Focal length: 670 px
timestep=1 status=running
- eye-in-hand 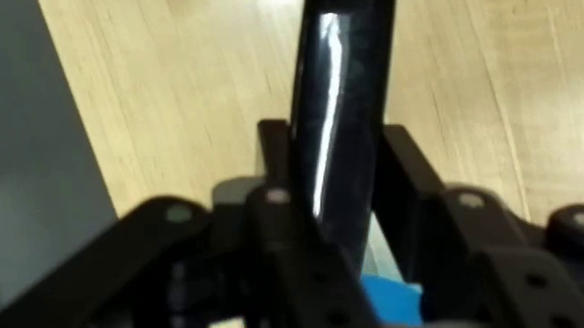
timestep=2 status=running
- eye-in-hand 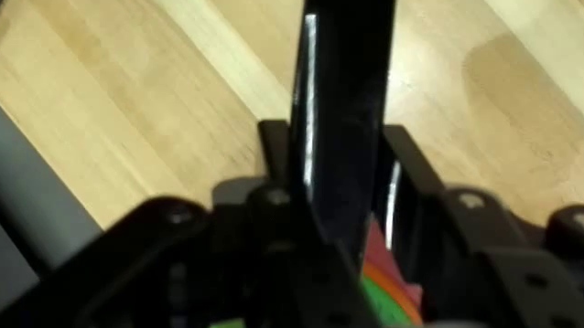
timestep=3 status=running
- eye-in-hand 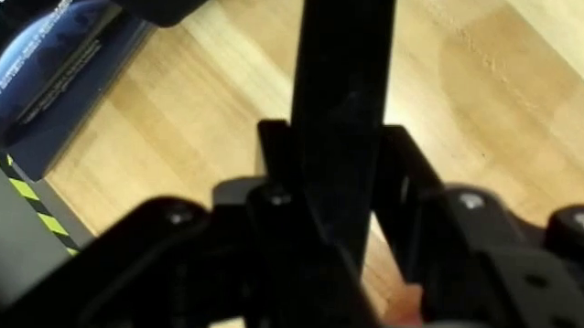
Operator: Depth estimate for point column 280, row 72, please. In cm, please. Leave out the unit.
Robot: 36.0
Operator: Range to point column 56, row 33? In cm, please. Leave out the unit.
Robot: 33.5
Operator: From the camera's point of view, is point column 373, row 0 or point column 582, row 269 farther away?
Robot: point column 373, row 0
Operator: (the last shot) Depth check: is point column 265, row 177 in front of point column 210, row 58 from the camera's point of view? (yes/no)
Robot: Yes.
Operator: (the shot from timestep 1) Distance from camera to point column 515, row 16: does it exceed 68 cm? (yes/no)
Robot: No.
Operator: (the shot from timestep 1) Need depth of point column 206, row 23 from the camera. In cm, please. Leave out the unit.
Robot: 34.6
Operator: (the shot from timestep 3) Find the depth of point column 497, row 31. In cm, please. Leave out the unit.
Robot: 31.0
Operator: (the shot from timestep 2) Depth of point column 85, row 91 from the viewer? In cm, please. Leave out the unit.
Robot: 41.5
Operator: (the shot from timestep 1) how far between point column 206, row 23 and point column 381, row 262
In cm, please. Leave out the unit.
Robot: 15.5
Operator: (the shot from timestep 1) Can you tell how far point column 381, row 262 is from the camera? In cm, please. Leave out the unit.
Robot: 36.3
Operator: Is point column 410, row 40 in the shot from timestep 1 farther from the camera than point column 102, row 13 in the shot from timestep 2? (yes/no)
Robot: No.
